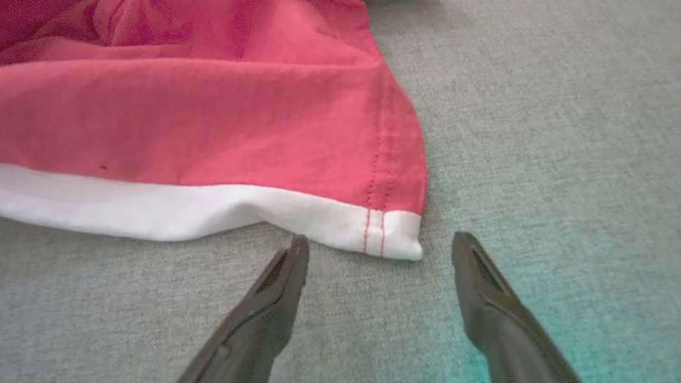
- camera depth of the spot at x=313, y=235 (millimetres): 114
- camera range to the spot at x=478, y=338 (millimetres): 79
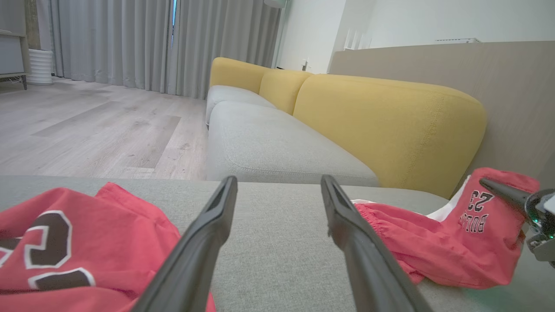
- camera depth of the spot at x=173, y=186 (millimetres): 348
- camera range to the spot at x=452, y=237 (millimetres): 294
